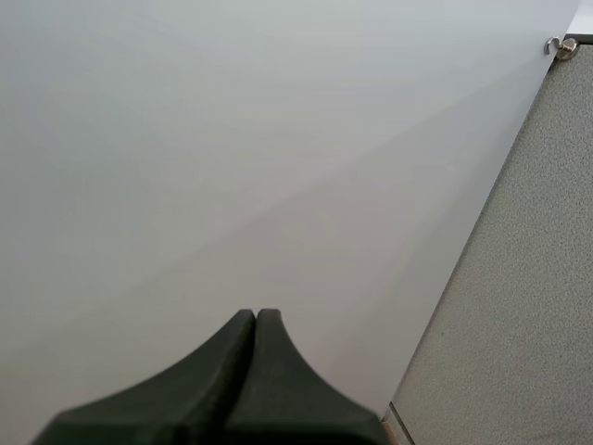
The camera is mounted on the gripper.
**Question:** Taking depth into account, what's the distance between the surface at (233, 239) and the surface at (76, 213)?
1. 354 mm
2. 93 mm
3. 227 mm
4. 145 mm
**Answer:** 4

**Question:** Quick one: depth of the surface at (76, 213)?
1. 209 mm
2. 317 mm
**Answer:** 2

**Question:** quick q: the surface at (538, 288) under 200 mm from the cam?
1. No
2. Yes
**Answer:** 1

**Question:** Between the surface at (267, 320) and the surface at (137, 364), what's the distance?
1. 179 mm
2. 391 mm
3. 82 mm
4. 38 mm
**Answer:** 2

